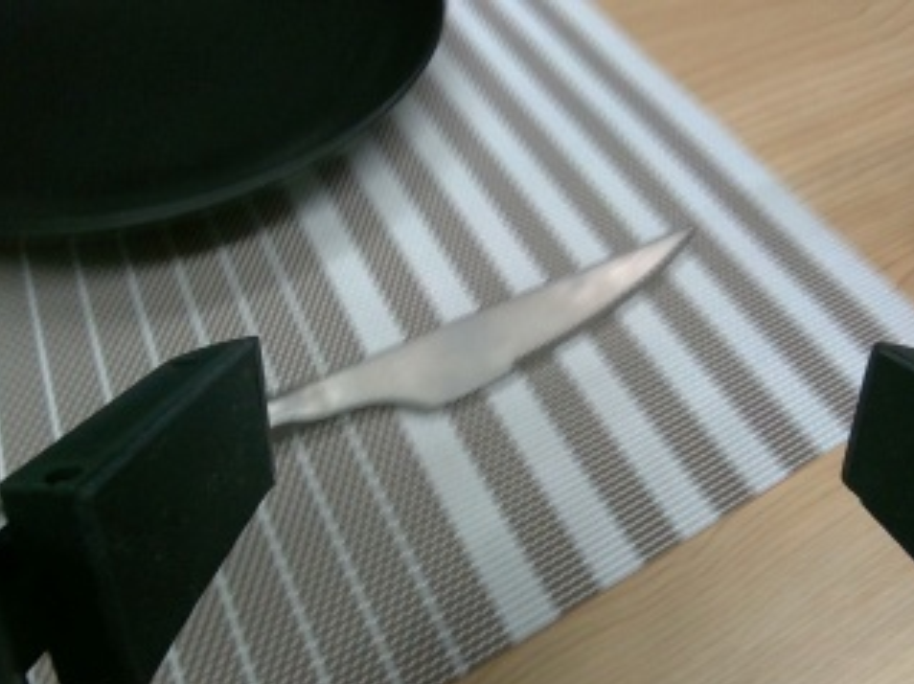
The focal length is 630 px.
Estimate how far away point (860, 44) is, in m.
0.262
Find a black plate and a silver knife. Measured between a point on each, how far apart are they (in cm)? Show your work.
Black plate: at (107, 99), depth ≈ 20.8 cm
Silver knife: at (467, 352), depth ≈ 16.5 cm
Offset in the image plane ≈ 15.0 cm
Depth offset = 20.8 - 16.5 = 4.3 cm
Straight-line distance = sqrt(offset in the image plane^2 + depth offset^2) = sqrt(15.0^2 + 4.3^2) = 15.6 cm
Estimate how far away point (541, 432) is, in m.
0.158
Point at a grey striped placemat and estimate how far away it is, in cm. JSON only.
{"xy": [582, 475], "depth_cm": 15.2}
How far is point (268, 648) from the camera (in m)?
0.129
